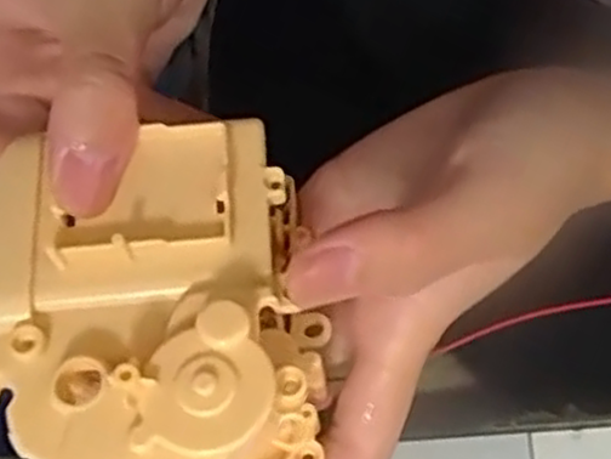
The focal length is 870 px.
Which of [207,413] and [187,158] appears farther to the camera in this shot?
[187,158]

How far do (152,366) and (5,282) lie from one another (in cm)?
4.4

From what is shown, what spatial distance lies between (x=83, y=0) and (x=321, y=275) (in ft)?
0.296

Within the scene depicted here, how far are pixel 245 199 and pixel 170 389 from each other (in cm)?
5.0

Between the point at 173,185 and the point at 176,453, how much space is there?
66mm

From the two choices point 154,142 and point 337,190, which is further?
point 337,190

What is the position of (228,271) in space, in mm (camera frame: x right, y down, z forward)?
(-18, 10, 204)

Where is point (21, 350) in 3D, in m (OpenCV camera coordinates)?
(-0.062, 0.027, 0.199)

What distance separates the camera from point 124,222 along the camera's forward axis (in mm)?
212

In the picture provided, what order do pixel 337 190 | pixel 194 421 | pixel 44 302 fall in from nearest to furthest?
1. pixel 194 421
2. pixel 44 302
3. pixel 337 190

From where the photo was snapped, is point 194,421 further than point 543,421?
No

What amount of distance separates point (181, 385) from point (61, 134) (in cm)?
6.5

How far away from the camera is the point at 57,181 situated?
0.206 metres

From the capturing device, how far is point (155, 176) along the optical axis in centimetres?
21.6

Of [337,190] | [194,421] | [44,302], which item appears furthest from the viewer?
[337,190]

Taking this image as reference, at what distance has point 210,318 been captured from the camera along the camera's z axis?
189 mm

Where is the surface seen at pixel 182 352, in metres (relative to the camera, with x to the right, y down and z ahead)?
(-0.026, 0.026, 0.187)

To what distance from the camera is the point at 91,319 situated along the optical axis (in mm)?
204

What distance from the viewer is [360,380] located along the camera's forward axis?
0.713 feet

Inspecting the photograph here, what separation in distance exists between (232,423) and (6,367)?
0.183 feet

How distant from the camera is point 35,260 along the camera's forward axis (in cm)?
20.7

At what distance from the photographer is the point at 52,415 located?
0.190 m

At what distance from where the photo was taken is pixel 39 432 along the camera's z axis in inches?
7.49
